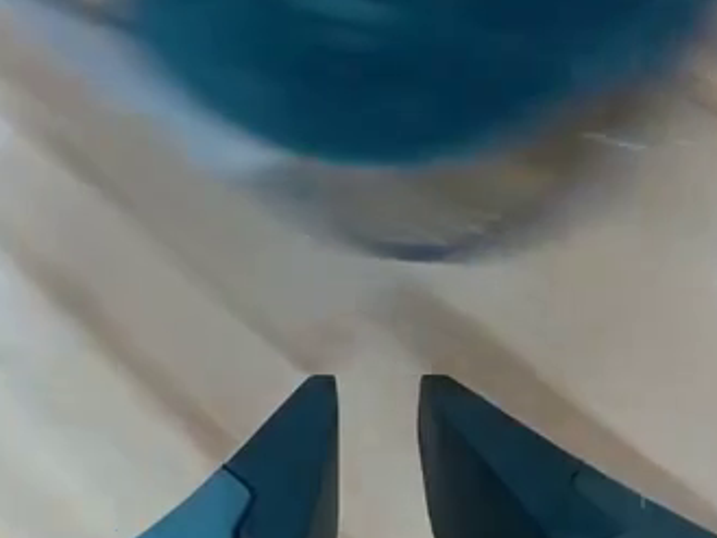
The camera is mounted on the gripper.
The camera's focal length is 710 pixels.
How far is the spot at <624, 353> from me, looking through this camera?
7.6 inches
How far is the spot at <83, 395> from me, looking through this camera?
9.7 inches
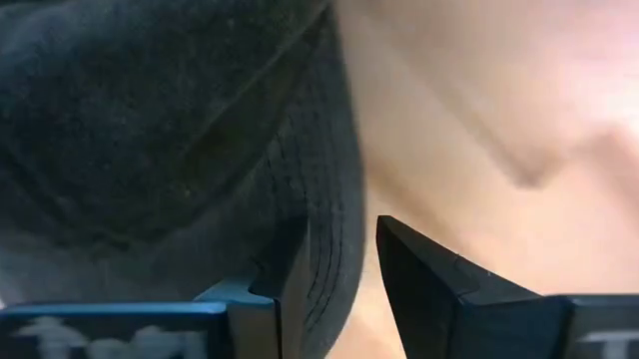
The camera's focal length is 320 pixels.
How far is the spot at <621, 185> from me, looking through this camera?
5.1 inches
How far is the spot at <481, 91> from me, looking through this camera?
4.9 inches
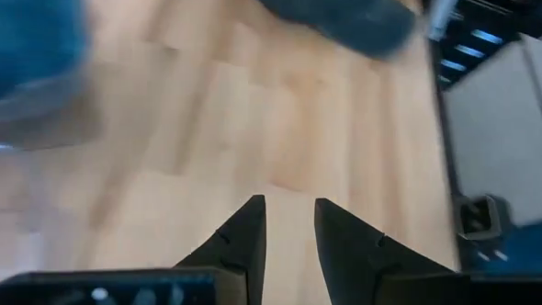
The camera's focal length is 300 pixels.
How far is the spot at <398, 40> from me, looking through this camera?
16.7 inches
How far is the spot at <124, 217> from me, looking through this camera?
10.3 inches
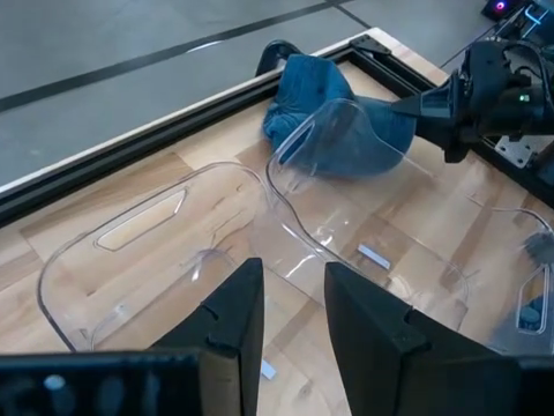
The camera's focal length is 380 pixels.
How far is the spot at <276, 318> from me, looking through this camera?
13.4 inches
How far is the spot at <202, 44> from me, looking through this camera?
89.8 inches
